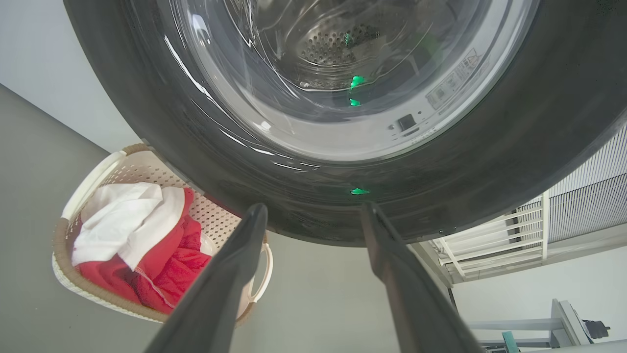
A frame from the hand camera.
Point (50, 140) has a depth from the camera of 0.346 m.
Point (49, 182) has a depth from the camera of 0.333 m.
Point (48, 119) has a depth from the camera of 0.351 m.
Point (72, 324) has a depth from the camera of 0.309 m.
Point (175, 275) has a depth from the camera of 0.404 m.
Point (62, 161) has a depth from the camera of 0.354 m.
